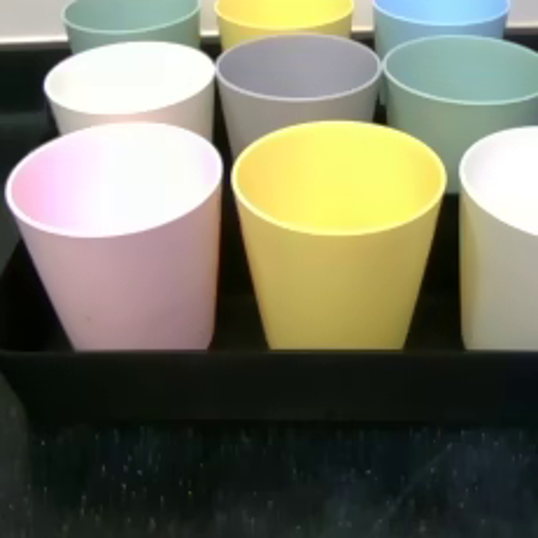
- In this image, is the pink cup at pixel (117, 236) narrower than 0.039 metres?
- Nope
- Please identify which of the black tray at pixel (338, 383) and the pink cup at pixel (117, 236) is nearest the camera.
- Going with the pink cup.
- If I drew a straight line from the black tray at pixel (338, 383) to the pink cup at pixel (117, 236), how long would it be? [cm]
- Roughly 9.7 centimetres in a straight line.
